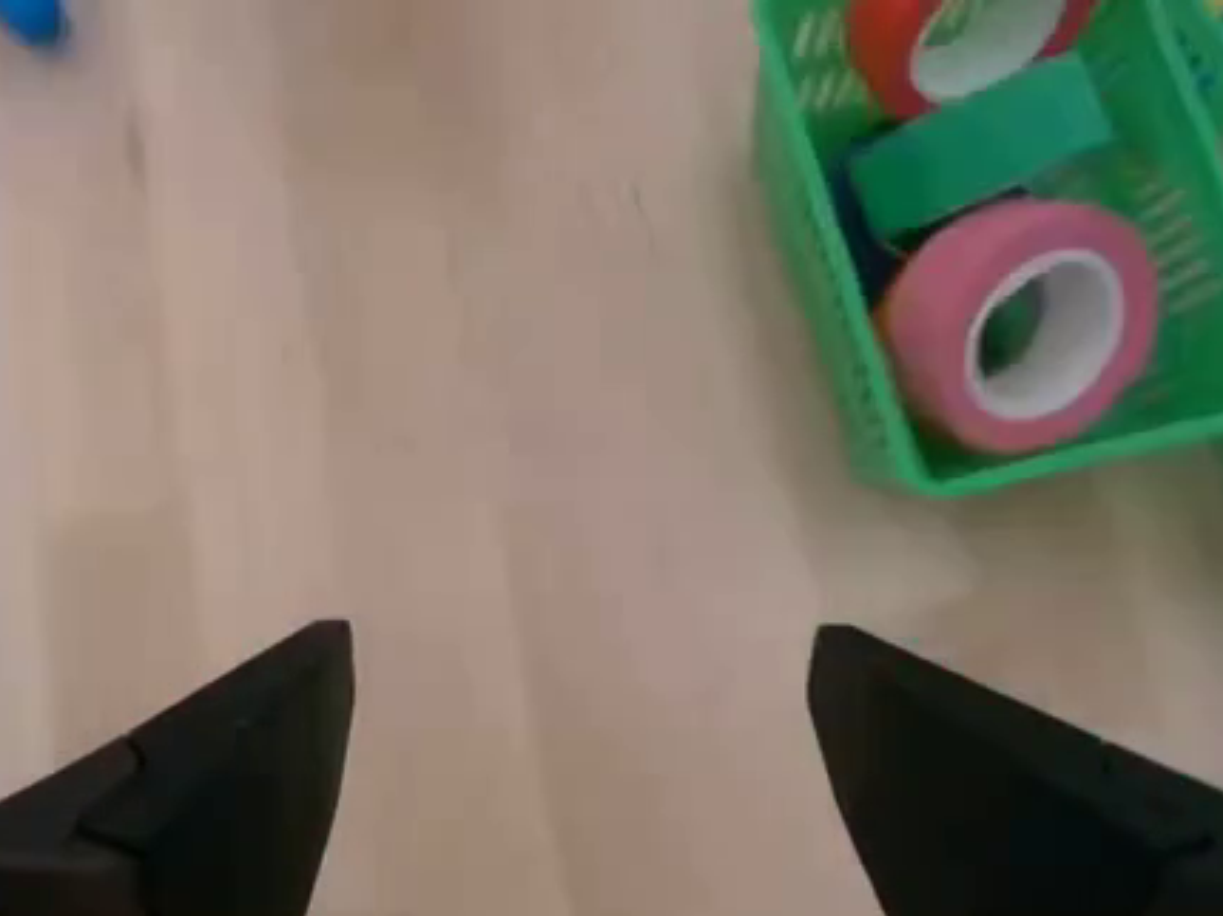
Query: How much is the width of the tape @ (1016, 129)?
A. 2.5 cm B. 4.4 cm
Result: A.
